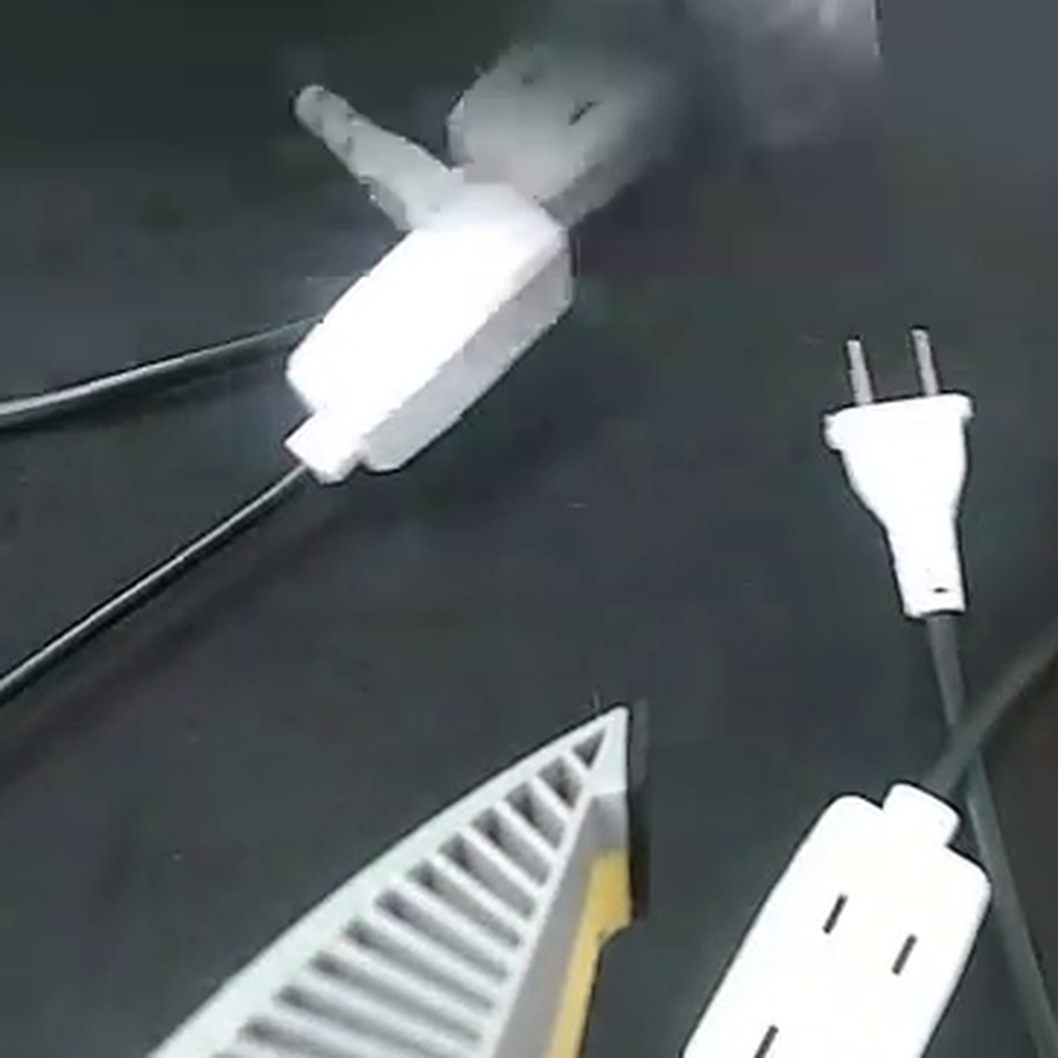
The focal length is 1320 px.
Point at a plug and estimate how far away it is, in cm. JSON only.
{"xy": [832, 1001], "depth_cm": 19.3}
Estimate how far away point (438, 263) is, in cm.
22.4
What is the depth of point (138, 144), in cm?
25.6
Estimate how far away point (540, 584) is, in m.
0.232
